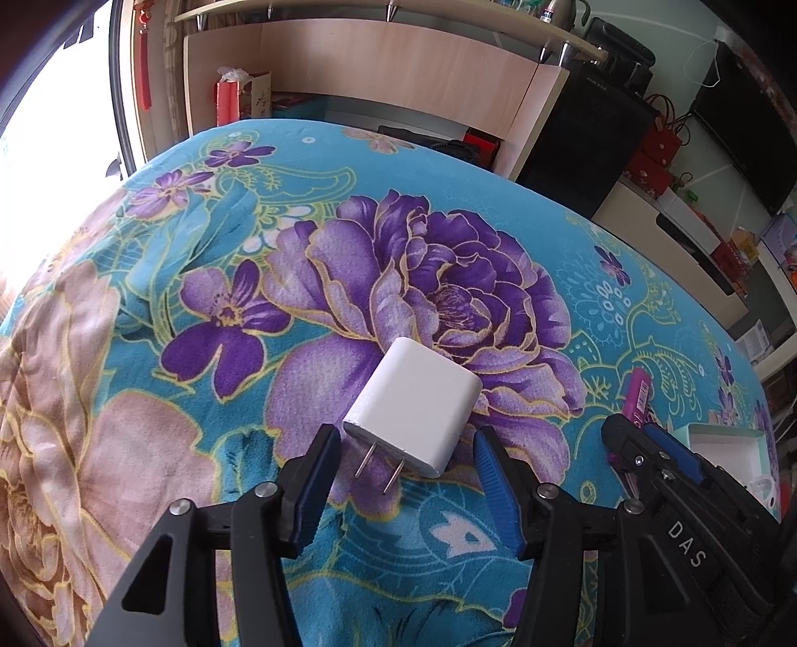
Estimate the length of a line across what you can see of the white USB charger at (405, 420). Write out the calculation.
Actual size ≈ 4.1 cm
Opposite edges: (359, 394), (454, 447)
Size in the image = √((454 − 359)² + (447 − 394)²) = 109 px
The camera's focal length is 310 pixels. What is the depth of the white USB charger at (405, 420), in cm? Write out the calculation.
Depth = focal length × actual size ÷ size in the image = 310 × 4.1 ÷ 109 = 11.7 cm
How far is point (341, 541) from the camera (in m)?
0.098
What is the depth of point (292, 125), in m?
0.252
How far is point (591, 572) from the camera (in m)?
0.104
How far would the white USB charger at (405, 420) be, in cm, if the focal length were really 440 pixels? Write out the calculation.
Depth = focal length × actual size ÷ size in the image = 440 × 4.1 ÷ 109 = 16.6 cm
